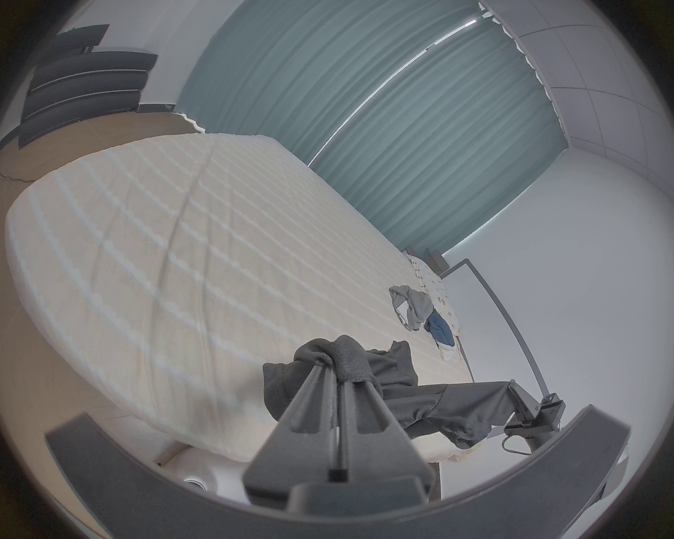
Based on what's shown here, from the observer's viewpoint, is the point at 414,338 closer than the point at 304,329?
No

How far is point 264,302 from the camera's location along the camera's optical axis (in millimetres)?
349

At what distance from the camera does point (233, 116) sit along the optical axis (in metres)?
1.22

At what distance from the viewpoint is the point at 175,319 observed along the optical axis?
0.21 metres

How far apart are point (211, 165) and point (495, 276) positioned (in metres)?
1.98

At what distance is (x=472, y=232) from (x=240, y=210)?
2.20m

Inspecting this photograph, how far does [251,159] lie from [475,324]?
1.78m

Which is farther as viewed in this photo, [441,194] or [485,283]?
[441,194]

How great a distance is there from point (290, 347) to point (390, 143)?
166.8 centimetres

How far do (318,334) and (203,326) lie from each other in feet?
0.78

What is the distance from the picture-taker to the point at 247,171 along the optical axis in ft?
1.96

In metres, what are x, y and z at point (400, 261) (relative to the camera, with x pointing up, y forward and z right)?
(0.062, 1.377, 0.506)

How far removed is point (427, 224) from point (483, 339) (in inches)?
47.18

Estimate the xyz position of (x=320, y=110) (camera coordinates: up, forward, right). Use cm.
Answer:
(130.7, 120.2, -12.9)

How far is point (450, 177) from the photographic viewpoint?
4.663 ft

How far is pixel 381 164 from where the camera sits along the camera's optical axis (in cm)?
144.3

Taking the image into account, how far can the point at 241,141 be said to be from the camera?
722 millimetres

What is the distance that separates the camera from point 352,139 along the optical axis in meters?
1.33

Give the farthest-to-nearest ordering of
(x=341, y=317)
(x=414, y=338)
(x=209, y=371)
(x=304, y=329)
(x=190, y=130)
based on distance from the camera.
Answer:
(x=190, y=130) → (x=414, y=338) → (x=341, y=317) → (x=304, y=329) → (x=209, y=371)

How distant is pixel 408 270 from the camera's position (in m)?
1.36

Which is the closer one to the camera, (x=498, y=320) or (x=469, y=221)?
(x=498, y=320)

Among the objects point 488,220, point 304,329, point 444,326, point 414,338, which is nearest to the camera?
point 304,329

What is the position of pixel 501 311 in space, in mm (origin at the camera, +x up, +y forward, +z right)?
(-320, 1050, 1242)
